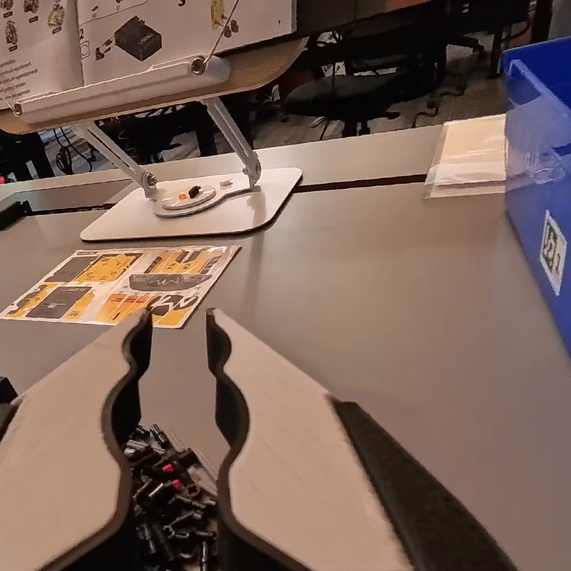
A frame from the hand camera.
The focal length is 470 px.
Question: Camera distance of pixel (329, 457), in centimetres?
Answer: The depth is 8.3 cm.

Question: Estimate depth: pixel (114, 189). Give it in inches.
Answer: The camera is 25.8 in from pixel (114, 189).

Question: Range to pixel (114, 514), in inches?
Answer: Estimated at 2.5 in.

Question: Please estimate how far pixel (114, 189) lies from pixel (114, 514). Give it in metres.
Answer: About 0.654 m.

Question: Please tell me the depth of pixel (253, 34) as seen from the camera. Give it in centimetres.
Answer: Roughly 35.7 cm from the viewpoint.

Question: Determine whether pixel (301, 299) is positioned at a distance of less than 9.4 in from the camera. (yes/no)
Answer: No.

